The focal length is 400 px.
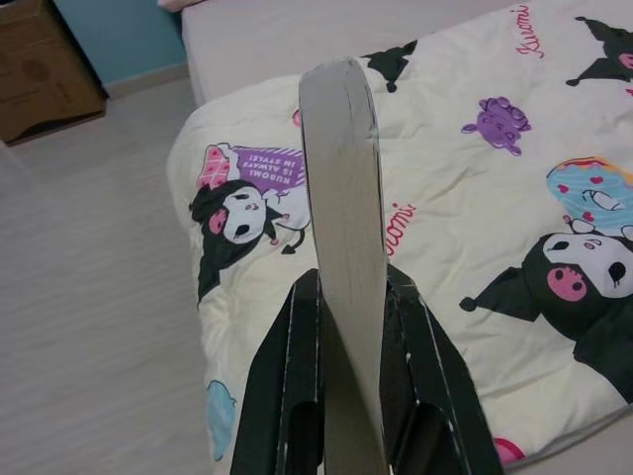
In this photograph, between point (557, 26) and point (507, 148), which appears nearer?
point (507, 148)

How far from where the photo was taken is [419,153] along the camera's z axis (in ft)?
1.903

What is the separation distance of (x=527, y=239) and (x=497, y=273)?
0.062 meters

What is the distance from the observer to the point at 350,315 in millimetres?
83

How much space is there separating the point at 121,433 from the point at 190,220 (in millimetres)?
514

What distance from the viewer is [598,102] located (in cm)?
59.6

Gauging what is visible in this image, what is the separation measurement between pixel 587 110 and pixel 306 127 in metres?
0.652

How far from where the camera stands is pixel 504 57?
2.252 ft

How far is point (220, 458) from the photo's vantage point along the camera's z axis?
1.432 feet

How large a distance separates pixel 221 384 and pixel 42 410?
67.7 centimetres

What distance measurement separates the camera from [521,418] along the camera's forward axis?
361 millimetres

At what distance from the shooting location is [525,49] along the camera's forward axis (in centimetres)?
69.5

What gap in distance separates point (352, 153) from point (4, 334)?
124.5 cm

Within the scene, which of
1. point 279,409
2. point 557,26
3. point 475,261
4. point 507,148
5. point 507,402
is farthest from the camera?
point 557,26

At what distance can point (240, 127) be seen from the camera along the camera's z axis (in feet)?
2.121

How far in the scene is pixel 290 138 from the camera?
24.30 inches

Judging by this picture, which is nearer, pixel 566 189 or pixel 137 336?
pixel 566 189

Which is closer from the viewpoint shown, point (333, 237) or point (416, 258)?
point (333, 237)

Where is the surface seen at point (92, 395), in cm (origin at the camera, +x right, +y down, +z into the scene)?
(-50.3, 34.1, 88.3)

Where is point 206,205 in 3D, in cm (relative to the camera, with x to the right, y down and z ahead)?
(-17.0, -4.9, 59.1)

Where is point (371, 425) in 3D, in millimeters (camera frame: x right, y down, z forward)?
(10, 39, 85)

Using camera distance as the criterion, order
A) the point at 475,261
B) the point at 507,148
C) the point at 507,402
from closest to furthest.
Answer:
1. the point at 507,402
2. the point at 475,261
3. the point at 507,148

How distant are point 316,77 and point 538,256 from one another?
442 mm
